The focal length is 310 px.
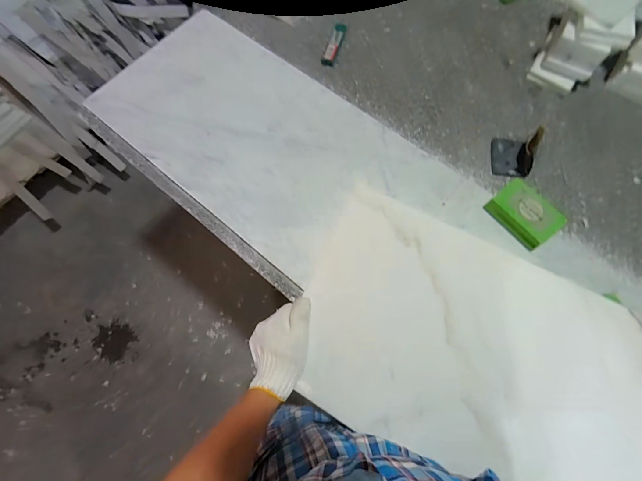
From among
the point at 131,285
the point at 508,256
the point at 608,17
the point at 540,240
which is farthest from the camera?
the point at 131,285

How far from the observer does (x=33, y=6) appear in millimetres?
1081

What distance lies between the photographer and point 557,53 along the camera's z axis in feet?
1.755

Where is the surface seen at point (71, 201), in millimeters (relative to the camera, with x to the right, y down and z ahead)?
(-1143, -178, 1411)

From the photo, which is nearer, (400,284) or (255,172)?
(400,284)

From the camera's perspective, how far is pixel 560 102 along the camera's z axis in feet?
1.843

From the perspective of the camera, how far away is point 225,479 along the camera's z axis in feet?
0.976

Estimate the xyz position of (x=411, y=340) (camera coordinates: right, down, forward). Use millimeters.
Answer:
(118, 130, 401)

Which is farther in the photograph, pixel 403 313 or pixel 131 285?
pixel 131 285

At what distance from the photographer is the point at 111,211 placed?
146.1 centimetres

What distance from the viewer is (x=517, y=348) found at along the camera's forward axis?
37.0 cm

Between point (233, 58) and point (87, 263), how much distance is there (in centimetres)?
115.6

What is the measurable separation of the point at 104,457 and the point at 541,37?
1.771 metres

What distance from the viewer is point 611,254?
0.470 m

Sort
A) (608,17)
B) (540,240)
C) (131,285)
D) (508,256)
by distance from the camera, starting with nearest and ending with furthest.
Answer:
(508,256) < (540,240) < (608,17) < (131,285)

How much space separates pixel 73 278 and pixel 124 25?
1.055 meters

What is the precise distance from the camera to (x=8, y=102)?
1.226 m

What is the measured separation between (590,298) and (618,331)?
4.3 centimetres

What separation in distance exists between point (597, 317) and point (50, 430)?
164.7 centimetres

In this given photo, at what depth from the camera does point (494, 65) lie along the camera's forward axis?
23.21 inches

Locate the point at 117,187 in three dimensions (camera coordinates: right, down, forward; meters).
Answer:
(-0.948, -0.246, 1.433)

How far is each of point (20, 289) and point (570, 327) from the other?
1776mm
